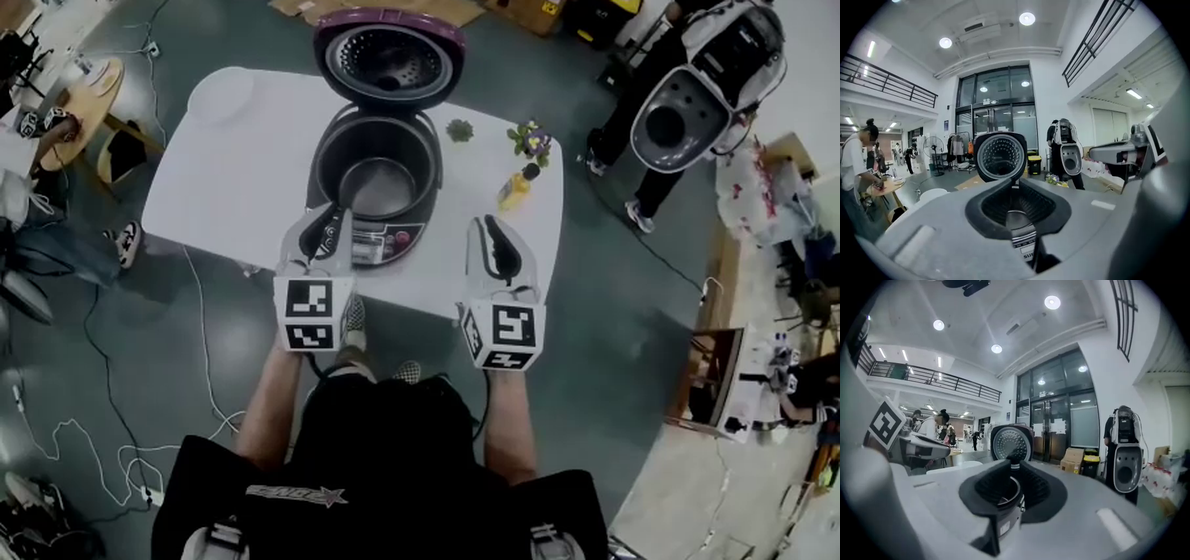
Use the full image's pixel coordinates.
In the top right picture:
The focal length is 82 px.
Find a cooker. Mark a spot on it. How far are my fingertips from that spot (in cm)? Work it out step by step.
Where the fingertips would meet: pixel (1019, 176), depth ≈ 11.0 cm
Cooker: pixel (1000, 155), depth ≈ 39.3 cm
Ahead = object depth − fingertip depth = 39.3 − 11.0 = 28.3 cm
Right of the fingertips ≈ -7.4 cm
Down from the fingertips ≈ 2.5 cm
Distance = √(ahead² + right² + down²) = √(28.3² + (-7.4)² + 2.5²) = 29.4 cm
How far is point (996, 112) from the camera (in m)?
3.106
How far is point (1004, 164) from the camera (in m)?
0.403
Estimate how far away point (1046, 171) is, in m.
2.541
